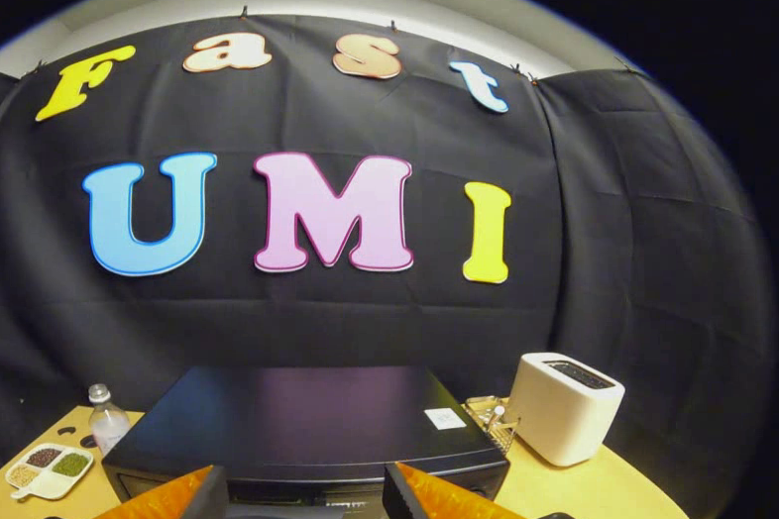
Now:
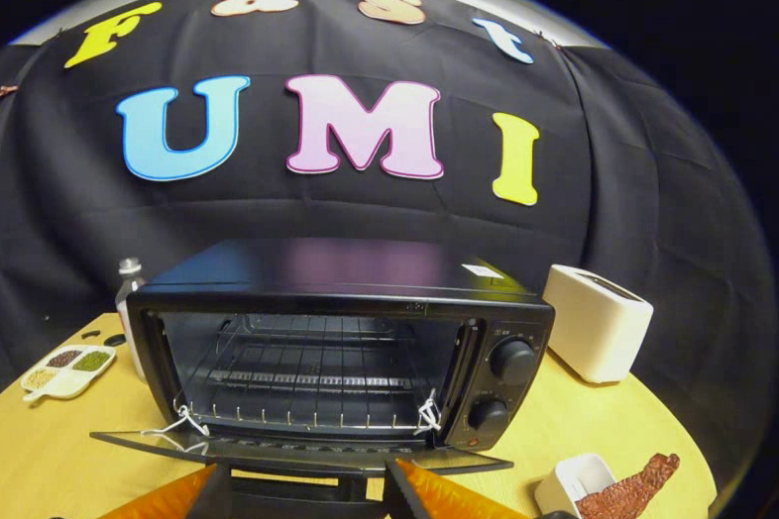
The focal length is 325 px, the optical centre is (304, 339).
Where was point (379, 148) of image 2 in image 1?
[348, 239]
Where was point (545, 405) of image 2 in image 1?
[512, 495]
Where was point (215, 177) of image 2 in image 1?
[183, 274]
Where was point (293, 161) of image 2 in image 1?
[261, 259]
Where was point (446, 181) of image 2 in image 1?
[415, 270]
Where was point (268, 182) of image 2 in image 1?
[236, 280]
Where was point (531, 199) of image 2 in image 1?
[502, 276]
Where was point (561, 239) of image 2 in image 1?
[531, 311]
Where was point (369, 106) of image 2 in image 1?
[338, 190]
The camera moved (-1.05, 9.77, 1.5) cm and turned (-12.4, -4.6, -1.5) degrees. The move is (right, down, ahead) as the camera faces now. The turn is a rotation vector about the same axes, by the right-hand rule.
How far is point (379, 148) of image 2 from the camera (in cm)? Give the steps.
Match in image 1: (348, 239)
Lens distortion: too large to triangulate
Depth by eye ~ 58.6 cm
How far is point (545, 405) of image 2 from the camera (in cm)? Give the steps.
Match in image 1: (512, 495)
Lens distortion: too large to triangulate
Depth by eye ~ 35.1 cm
